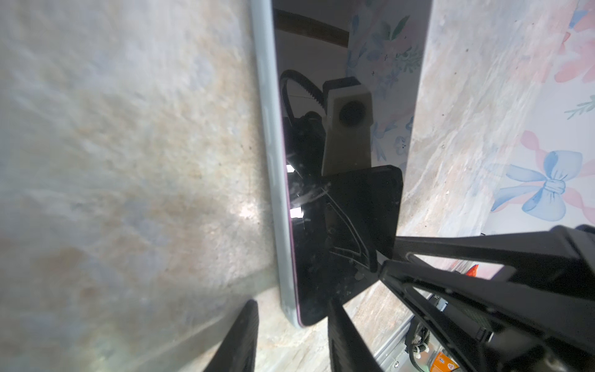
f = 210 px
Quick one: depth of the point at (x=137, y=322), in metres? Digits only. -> 0.066
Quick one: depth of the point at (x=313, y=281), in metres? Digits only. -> 0.098
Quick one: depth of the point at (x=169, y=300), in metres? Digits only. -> 0.070
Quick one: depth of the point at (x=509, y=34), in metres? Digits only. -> 0.194
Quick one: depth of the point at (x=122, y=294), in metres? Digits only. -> 0.061
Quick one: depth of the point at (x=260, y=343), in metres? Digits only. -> 0.107
